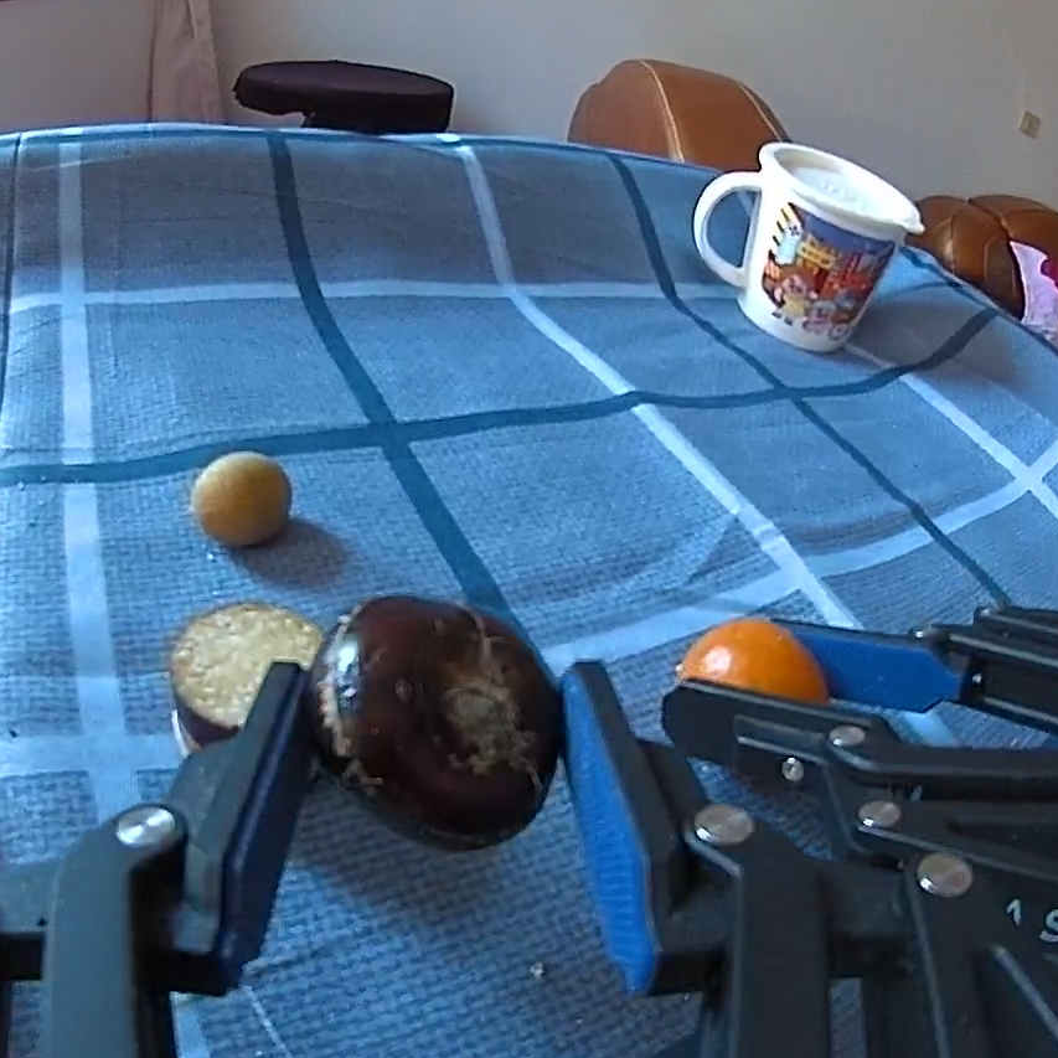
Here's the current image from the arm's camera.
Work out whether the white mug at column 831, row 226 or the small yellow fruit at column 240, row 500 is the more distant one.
the white mug

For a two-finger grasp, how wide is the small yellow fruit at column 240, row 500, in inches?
1.1 inches

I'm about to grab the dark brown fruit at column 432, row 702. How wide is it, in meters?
0.038 meters

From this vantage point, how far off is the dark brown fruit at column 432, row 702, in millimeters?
105 millimeters

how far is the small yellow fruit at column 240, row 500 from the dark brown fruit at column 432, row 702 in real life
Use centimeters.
11.2 centimeters

